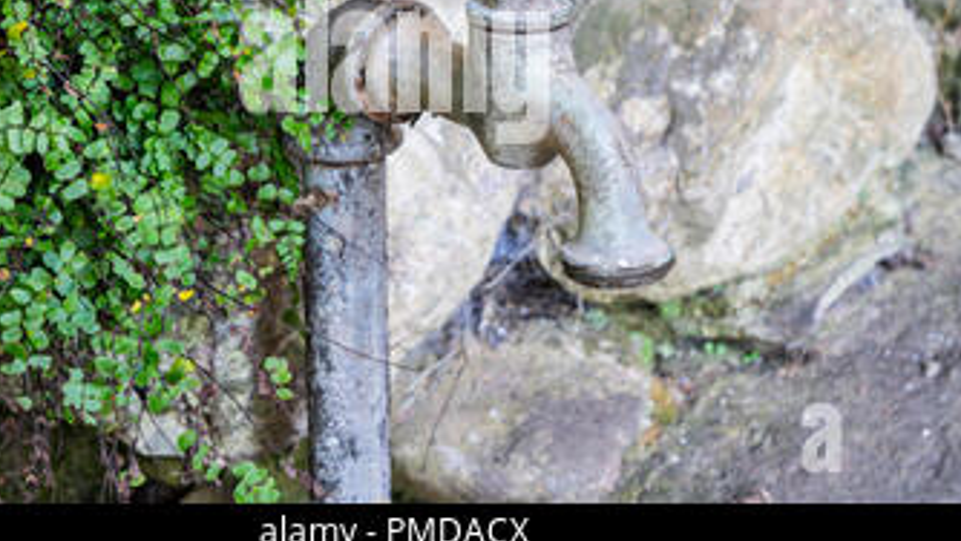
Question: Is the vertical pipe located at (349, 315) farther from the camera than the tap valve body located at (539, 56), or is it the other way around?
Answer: The vertical pipe.

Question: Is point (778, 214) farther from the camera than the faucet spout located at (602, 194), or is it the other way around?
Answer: Point (778, 214).

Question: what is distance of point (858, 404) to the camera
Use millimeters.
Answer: 906 millimeters.

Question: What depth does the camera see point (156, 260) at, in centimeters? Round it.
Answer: 77 centimeters.

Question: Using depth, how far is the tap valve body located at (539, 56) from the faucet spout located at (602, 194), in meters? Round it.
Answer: 0.05 meters.

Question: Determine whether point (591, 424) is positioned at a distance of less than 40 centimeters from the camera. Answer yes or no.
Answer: No.

